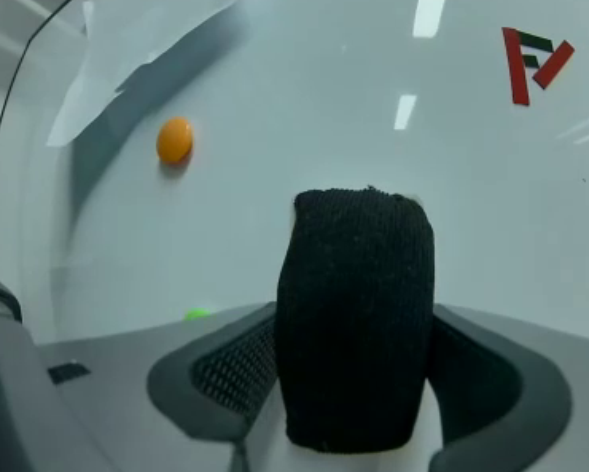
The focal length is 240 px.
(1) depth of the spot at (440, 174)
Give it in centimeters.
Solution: Its depth is about 9.9 centimeters.
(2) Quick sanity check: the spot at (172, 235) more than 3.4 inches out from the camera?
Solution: Yes.
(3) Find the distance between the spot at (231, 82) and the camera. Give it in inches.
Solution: I'd say 5.4 inches.
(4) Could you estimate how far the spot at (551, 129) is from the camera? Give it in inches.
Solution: 2.9 inches or so.
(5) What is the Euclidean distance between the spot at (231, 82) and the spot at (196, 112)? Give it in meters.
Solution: About 0.031 meters apart.
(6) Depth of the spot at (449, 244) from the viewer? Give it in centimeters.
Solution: 10.1 centimeters, roughly.
